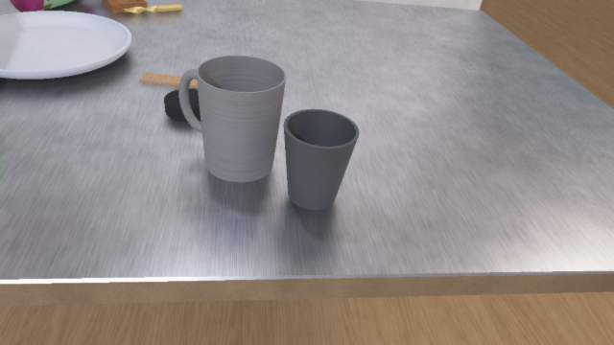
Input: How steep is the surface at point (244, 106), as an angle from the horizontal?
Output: 88 degrees
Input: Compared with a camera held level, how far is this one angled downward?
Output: 36 degrees
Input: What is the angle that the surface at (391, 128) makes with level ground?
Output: 0 degrees
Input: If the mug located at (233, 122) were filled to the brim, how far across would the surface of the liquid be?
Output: 8.0 cm
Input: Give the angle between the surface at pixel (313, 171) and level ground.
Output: 82 degrees
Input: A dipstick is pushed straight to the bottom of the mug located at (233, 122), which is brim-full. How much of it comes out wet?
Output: 10.0 cm
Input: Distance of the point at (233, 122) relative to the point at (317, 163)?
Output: 8.6 cm
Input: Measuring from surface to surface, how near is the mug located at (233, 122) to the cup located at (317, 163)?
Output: 1.4 cm
